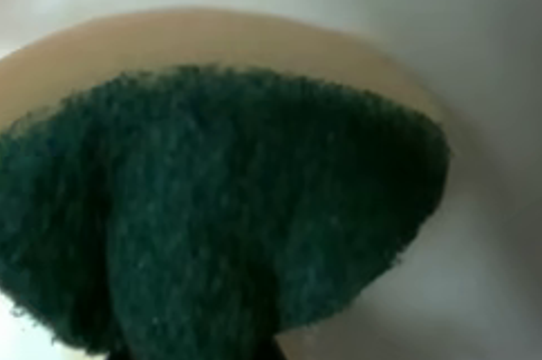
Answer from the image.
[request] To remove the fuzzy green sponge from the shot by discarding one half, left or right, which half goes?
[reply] left
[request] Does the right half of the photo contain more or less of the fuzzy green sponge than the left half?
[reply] less
